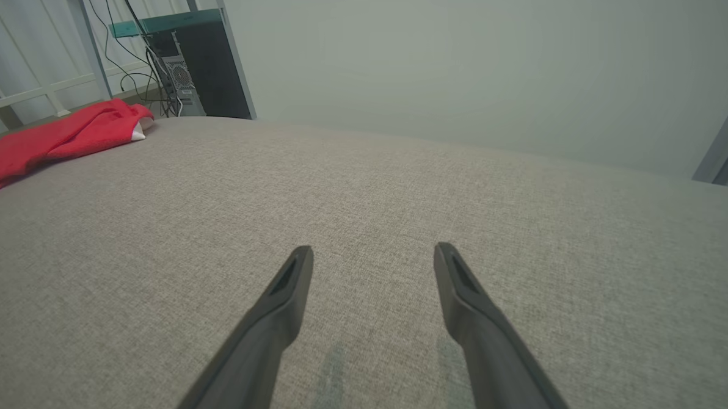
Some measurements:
Query: Estimate how far from the lens the spot at (x=589, y=39) is. [centimetres] Leave out the unit.
Result: 42.8
Query: Could you estimate how far the spot at (x=692, y=66) is from the camera? [centimetres] Leave out the unit.
Result: 38.6
Query: is the spot at (x=239, y=108) closer than 300 centimeters to the camera
Return a boolean.
Result: true
Query: How far does the spot at (x=193, y=110) lie from the point of view of this shot? [centimetres] Leave out the unit.
Result: 127.0
Query: In this photo, does the spot at (x=678, y=362) lie less than 8 centimeters from the point the shot was taken from? Return a boolean.
Result: false
